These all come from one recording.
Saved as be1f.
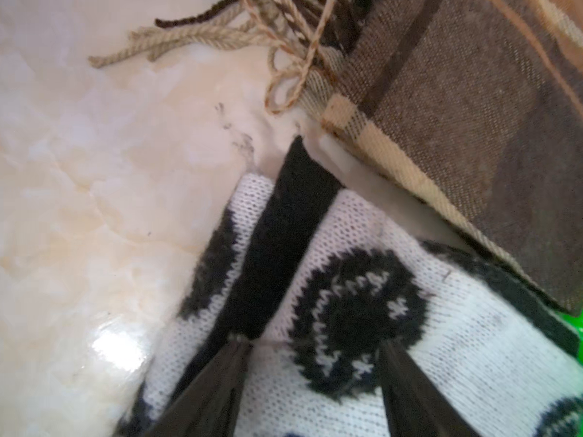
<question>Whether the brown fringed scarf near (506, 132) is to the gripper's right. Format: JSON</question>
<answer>{"answer": true}</answer>
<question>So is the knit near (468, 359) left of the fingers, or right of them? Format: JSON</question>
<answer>{"answer": "right"}</answer>
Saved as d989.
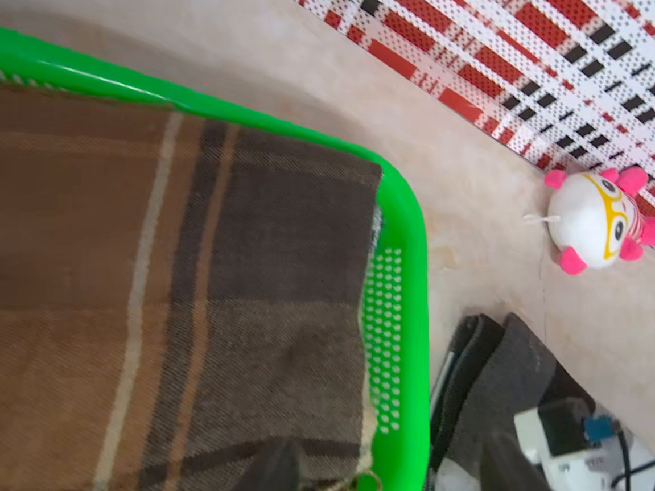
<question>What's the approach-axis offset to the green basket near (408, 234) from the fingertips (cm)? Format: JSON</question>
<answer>{"answer_cm": 22.7}</answer>
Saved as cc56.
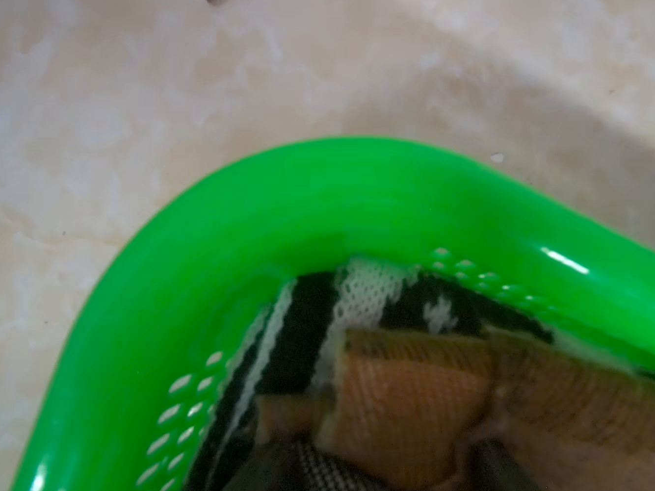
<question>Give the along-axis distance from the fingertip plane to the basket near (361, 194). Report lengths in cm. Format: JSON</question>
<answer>{"answer_cm": 0.9}</answer>
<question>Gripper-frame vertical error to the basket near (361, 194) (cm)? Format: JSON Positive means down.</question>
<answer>{"down_cm": -6.9}</answer>
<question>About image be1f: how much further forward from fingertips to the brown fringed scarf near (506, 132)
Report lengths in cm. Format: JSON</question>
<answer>{"answer_cm": 9.2}</answer>
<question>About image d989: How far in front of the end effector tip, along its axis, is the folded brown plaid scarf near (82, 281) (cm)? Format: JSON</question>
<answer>{"answer_cm": 10.8}</answer>
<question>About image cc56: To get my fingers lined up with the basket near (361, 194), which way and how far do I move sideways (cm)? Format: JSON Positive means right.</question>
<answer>{"right_cm": -0.3}</answer>
